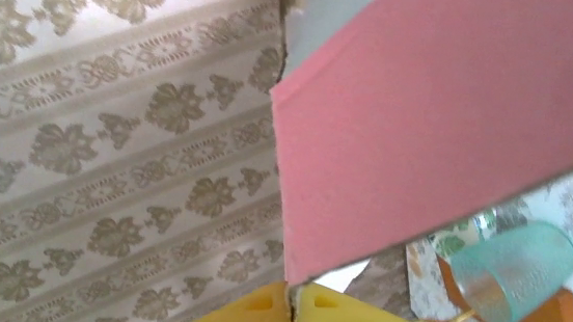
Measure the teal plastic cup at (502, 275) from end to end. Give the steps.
Physical span ≈ 11.3 cm
Endpoints: (467, 301), (563, 232)
Span in pixels = √((563 − 467)² + (301 − 232)²) = 118 px
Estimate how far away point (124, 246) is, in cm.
55.1
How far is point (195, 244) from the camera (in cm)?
59.5
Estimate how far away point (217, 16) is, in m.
0.47
